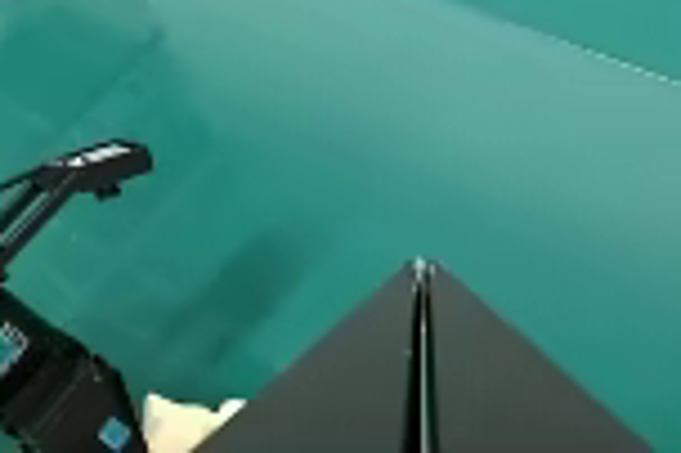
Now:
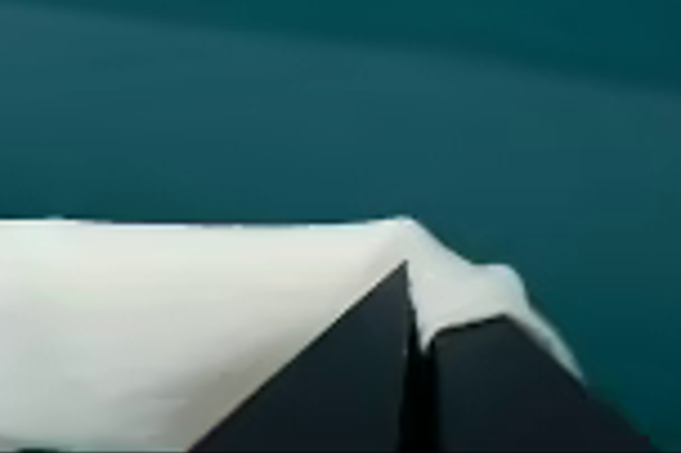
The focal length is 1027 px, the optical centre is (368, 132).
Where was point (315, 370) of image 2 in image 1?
on the gripper
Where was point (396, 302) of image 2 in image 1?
on the gripper
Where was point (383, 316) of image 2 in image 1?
on the gripper
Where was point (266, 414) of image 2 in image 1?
on the gripper
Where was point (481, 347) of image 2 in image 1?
on the gripper
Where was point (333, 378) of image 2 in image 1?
on the gripper
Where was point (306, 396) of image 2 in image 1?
on the gripper
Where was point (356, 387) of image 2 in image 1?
on the gripper
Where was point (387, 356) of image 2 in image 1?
on the gripper
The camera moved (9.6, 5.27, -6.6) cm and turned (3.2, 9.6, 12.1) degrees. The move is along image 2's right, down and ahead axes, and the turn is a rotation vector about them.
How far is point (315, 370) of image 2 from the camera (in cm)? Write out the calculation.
Same point in image 1: it moves with the camera, so can't triangulate
Depth by eye: about 12.4 cm
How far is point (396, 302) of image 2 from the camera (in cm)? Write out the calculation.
Same point in image 1: it moves with the camera, so can't triangulate
Depth by eye: about 14.8 cm
